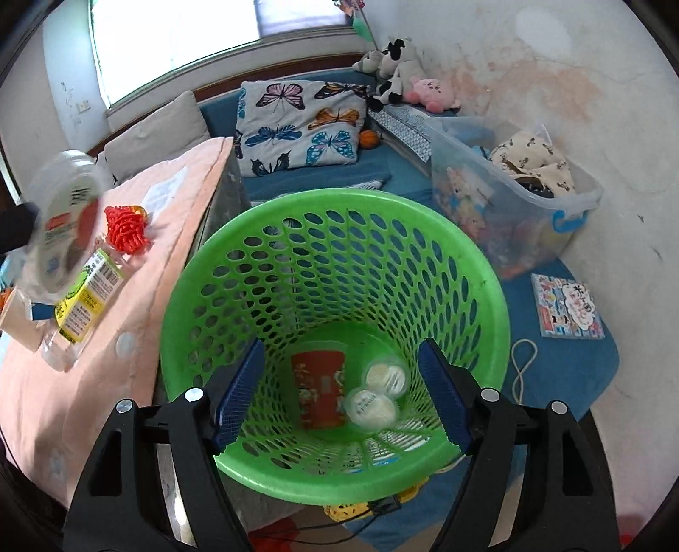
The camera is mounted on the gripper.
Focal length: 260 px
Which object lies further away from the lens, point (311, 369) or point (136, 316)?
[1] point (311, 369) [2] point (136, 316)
[1] point (311, 369)
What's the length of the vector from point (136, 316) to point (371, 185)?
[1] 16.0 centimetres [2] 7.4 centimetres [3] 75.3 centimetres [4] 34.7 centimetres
[3] 75.3 centimetres
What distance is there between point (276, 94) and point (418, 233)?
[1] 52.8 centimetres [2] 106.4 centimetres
[2] 106.4 centimetres
